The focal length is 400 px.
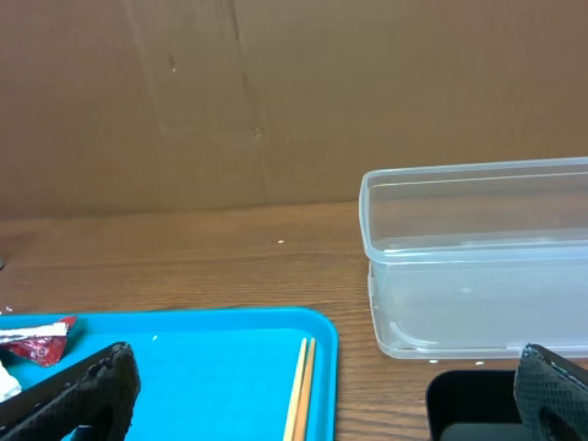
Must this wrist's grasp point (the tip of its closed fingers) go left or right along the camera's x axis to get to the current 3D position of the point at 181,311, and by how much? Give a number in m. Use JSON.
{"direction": "left", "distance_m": 0.117}

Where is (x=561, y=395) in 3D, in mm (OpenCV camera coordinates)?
(52, 34, 73)

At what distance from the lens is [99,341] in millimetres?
405

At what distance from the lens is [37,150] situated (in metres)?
0.679

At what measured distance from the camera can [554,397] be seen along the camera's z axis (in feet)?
0.248

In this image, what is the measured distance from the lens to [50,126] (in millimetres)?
653

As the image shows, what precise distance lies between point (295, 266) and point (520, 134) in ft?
1.234

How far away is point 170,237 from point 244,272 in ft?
0.571

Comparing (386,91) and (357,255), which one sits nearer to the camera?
(357,255)

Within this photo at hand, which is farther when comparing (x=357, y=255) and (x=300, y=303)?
(x=357, y=255)

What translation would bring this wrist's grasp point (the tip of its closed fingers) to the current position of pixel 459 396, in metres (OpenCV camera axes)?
(0.104, 0.083, 0.162)

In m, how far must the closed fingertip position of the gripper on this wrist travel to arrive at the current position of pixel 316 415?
0.222

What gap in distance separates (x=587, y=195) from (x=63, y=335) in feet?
1.817

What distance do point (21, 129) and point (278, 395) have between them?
0.617m

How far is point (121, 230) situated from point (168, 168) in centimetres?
12.2

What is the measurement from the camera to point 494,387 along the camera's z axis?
25.0 centimetres

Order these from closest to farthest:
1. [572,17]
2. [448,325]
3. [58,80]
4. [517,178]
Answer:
[448,325]
[517,178]
[572,17]
[58,80]

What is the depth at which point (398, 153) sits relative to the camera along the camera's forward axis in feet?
1.935

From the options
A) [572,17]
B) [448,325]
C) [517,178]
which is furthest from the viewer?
[572,17]

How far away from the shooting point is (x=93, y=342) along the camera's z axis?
405 mm

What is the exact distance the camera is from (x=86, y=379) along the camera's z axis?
0.079m

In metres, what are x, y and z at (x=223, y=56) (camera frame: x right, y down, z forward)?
(-0.097, -0.228, 0.560)

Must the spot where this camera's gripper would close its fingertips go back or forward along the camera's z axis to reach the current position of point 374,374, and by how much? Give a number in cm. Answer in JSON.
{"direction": "forward", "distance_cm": 22.6}

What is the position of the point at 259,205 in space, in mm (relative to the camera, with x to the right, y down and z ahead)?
(-56, -25, 667)

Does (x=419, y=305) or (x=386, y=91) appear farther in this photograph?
(x=386, y=91)

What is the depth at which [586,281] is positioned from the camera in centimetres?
33.4

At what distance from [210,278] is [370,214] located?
0.207m
